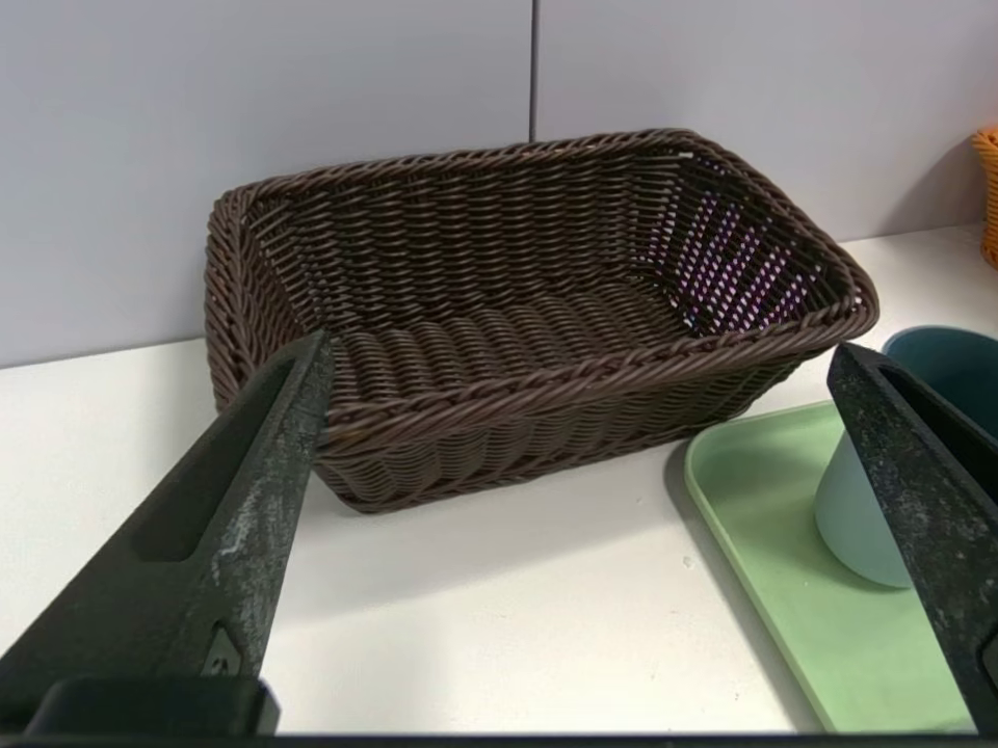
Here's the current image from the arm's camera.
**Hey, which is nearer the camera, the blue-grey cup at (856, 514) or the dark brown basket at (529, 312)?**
blue-grey cup

